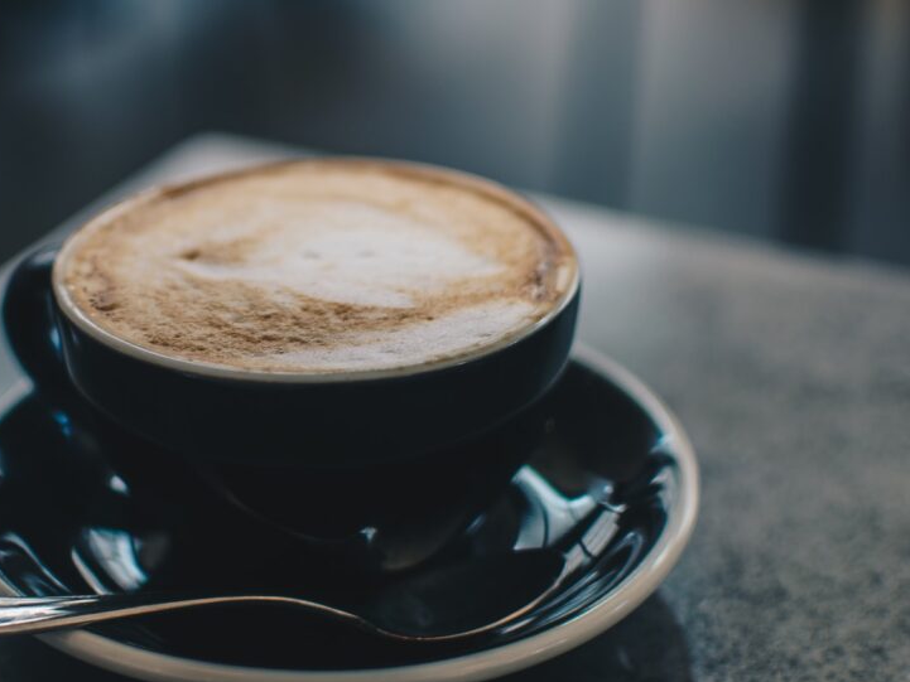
### From the image, estimate how long the coffee cup at (282, 267) really is. Round it.
11 centimetres

### I need the actual distance from the coffee cup at (282, 267) to the black saucer at (293, 649), not the on-screen one. Round it.
9 centimetres

